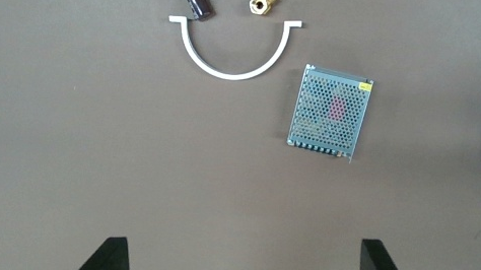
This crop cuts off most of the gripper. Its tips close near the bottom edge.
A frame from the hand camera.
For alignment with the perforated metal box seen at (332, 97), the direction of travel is right.
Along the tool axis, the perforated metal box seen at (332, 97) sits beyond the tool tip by 16.9 in.
